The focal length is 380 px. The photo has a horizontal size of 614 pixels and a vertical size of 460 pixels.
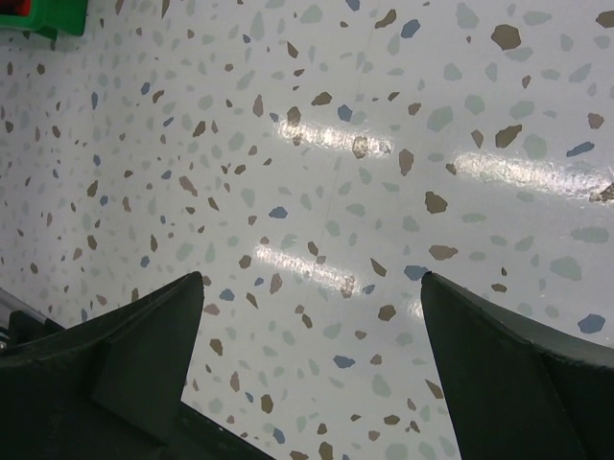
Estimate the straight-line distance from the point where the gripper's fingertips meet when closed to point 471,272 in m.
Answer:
0.18

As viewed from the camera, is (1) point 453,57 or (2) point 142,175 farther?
(2) point 142,175

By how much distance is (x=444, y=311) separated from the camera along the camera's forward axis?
0.406ft

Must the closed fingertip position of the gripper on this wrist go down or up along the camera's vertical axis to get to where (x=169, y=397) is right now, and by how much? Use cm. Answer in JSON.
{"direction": "down", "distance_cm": 3.2}

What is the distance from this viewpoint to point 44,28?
0.46 meters

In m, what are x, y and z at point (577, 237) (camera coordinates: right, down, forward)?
(0.178, 0.001, 0.253)

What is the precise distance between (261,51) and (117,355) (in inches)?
13.25

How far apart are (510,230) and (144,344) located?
0.26m

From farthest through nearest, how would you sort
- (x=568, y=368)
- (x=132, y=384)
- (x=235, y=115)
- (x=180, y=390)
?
(x=235, y=115) > (x=180, y=390) > (x=132, y=384) > (x=568, y=368)

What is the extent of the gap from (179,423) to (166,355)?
1.188 feet

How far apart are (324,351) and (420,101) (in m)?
0.23

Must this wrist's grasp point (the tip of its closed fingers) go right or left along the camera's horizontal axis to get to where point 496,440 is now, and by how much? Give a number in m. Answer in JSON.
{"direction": "right", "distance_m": 0.045}

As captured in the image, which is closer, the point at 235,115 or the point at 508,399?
the point at 508,399

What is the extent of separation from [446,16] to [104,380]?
31.8 cm

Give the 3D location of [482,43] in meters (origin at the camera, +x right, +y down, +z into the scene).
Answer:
(0.123, -0.141, 0.274)

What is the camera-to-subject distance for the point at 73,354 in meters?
0.07

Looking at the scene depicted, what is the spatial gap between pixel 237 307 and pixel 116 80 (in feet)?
1.01

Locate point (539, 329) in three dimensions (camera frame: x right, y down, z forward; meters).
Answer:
(0.054, 0.022, 0.089)

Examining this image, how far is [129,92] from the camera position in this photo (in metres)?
0.43

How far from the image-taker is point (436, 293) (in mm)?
133

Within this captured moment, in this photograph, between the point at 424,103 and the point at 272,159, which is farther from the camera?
the point at 272,159

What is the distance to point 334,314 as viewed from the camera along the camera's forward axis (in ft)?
1.09

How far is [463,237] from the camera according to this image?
0.933 feet

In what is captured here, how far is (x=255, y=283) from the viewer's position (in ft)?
1.21

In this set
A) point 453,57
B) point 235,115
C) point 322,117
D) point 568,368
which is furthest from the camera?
point 235,115

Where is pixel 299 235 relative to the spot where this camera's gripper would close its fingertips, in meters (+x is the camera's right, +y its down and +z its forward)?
(-0.012, -0.019, 0.195)

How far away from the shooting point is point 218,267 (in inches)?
15.21
